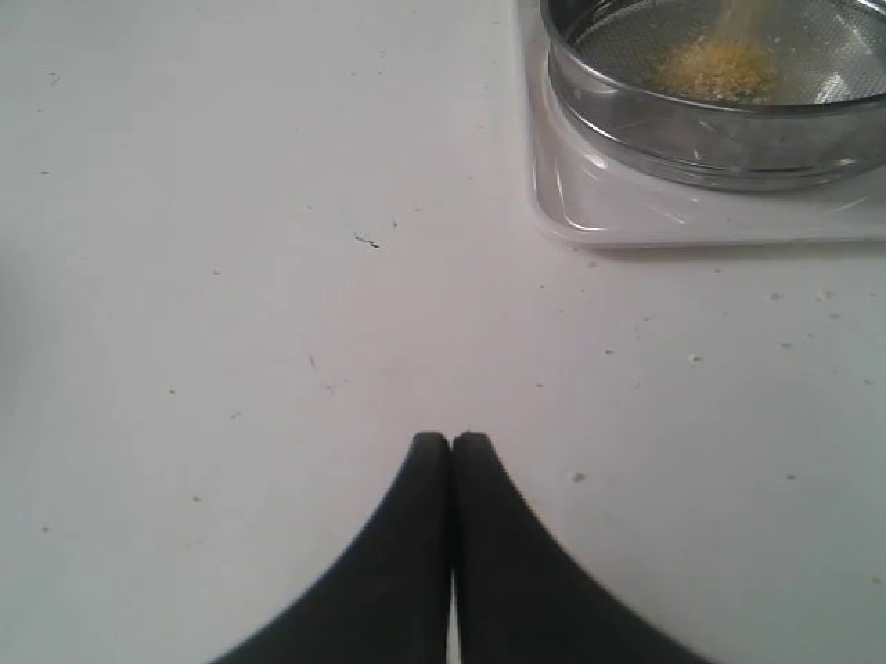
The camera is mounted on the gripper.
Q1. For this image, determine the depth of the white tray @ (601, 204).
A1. 32.1 cm

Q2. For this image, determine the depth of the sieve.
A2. 27.9 cm

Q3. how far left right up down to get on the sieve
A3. 14.9 cm right, then 3.9 cm up

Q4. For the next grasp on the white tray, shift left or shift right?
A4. Right

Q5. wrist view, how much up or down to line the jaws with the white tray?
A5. 0.2 cm up

